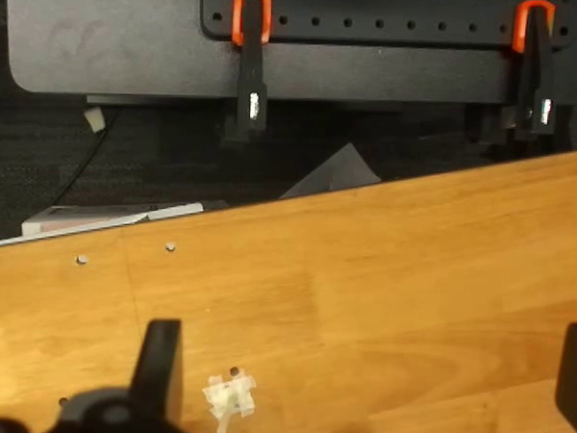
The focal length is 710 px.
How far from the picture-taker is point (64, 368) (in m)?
0.62

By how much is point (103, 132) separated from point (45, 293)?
0.75 meters

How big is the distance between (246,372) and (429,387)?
0.18 meters

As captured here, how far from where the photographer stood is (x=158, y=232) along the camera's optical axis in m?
0.62

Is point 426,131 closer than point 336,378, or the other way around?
point 336,378

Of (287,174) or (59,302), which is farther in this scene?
(287,174)

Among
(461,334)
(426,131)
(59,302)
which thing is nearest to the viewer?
(59,302)

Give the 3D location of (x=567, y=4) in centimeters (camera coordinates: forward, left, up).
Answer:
(59.3, -22.1, 16.8)

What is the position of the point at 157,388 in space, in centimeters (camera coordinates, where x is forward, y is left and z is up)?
(12.4, 2.4, -3.1)

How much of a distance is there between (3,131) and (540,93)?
3.372 feet

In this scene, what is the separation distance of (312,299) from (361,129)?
800mm

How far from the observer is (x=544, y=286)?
68.7 cm

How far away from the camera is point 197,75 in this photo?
0.54 m

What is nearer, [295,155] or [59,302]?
[59,302]

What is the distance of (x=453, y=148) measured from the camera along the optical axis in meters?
1.44

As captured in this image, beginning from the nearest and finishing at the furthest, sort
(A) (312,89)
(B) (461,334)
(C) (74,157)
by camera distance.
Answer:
(A) (312,89)
(B) (461,334)
(C) (74,157)

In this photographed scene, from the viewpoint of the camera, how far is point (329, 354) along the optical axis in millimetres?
657

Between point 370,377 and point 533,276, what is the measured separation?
18.1cm

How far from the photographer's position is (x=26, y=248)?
607 millimetres

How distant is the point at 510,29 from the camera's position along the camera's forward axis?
0.58m

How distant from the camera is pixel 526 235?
68.1 centimetres

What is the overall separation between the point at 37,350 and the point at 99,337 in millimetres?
57

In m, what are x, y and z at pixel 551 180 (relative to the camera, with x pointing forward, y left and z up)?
(0.682, -0.243, 0.032)
